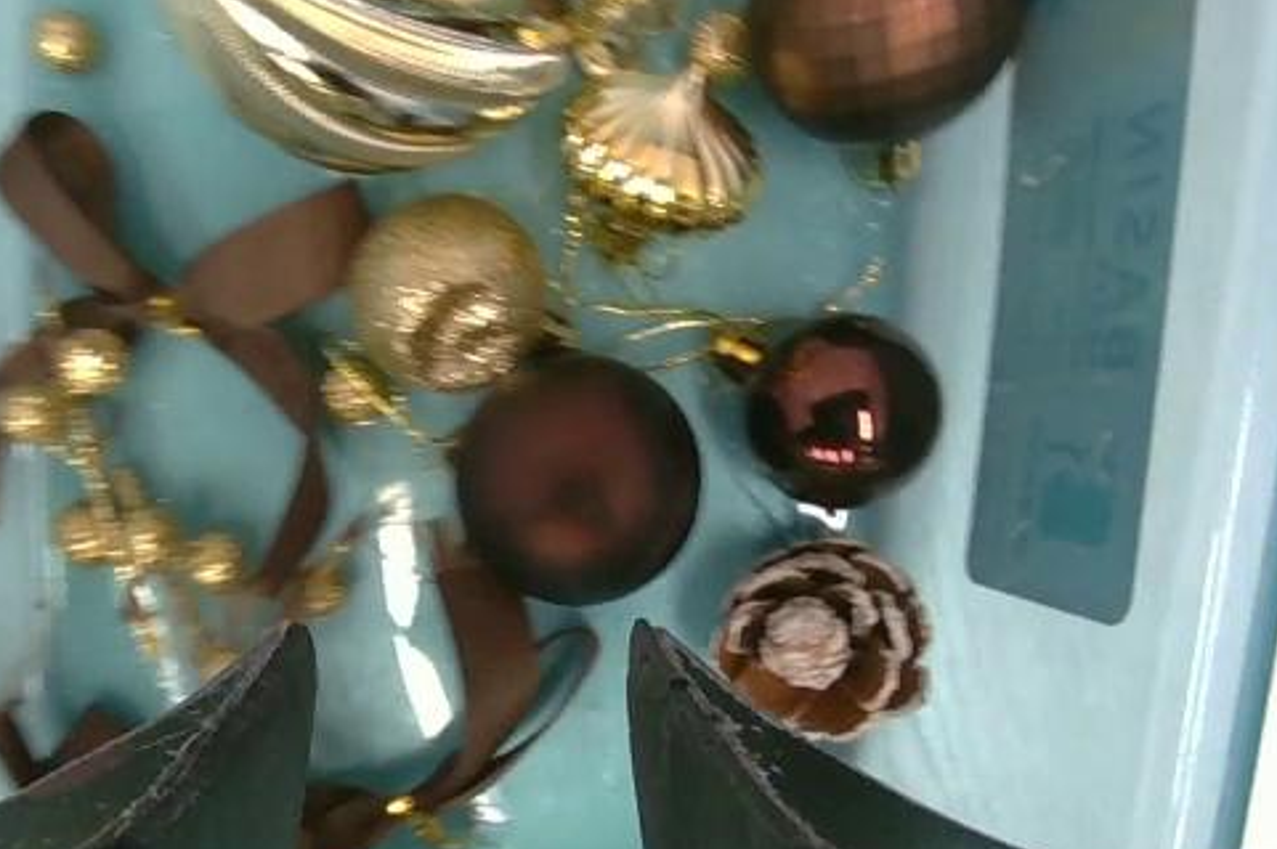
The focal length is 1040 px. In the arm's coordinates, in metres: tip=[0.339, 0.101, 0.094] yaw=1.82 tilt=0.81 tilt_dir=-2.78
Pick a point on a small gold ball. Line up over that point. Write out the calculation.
Small gold ball: at (62, 35)
Going straight down, the gripper lands at: (506, 592)
Error right in the image ≈ -0.096 m
Error up in the image ≈ 0.113 m
Image right, in the arm's axes = (cos(yaw), sin(yaw)) = (cos(1.82), sin(1.82)) = (-0.247, 0.969)
Image up, in the arm's axes = (-sin(yaw), cos(yaw)) = (-0.969, -0.247)
Move = error right * image right + error up * image up = -0.096 * (-0.247, 0.969) + 0.113 * (-0.969, -0.247) = (-0.086, -0.121) m
Goal = tip + move = (0.339, 0.101) + (-0.086, -0.121) = (0.253, -0.020) m
Distance to move = sqrt((-0.086)^2 + (-0.121)^2) = 0.148 m
Already lined up (within 0.02 m)? 0.148 >= 0.02, so no
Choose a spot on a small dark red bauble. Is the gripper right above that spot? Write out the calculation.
Small dark red bauble: at (577, 460)
Going straight down, the gripper lands at: (506, 592)
Error right in the image ≈ 0.014 m
Error up in the image ≈ 0.025 m
Image right, in the arm's axes = (cos(yaw), sin(yaw)) = (cos(1.82), sin(1.82)) = (-0.247, 0.969)
Image up, in the arm's axes = (-sin(yaw), cos(yaw)) = (-0.969, -0.247)
Move = error right * image right + error up * image up = 0.014 * (-0.247, 0.969) + 0.025 * (-0.969, -0.247) = (-0.028, 0.007) m
Goal = tip + move = (0.339, 0.101) + (-0.028, 0.007) = (0.311, 0.108) m
Distance to move = sqrt((-0.028)^2 + 0.007^2) = 0.029 m
Lined up (within 0.02 m)? 0.029 >= 0.02, so no
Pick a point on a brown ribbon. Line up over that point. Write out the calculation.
Brown ribbon: at (280, 261)
Going straight down, the gripper lands at: (506, 592)
Error right in the image ≈ -0.048 m
Error up in the image ≈ 0.065 m
Image right, in the arm's axes = (cos(yaw), sin(yaw)) = (cos(1.82), sin(1.82)) = (-0.247, 0.969)
Image up, in the arm's axes = (-sin(yaw), cos(yaw)) = (-0.969, -0.247)
Move = error right * image right + error up * image up = -0.048 * (-0.247, 0.969) + 0.065 * (-0.969, -0.247) = (-0.051, -0.063) m
Goal = tip + move = (0.339, 0.101) + (-0.051, -0.063) = (0.288, 0.038) m
Distance to move = sqrt((-0.051)^2 + (-0.063)^2) = 0.081 m
Already lined up (within 0.02 m)? 0.081 >= 0.02, so no
